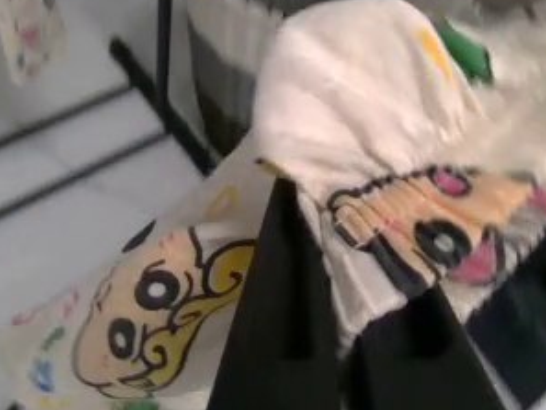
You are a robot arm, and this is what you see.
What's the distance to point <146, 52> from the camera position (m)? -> 1.387 m.
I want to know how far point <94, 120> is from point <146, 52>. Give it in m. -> 0.232 m.
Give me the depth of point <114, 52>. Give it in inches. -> 52.6 in.
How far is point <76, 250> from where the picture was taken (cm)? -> 112.8 cm.
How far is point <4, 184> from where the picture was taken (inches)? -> 45.7 in.
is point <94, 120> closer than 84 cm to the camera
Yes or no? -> No.
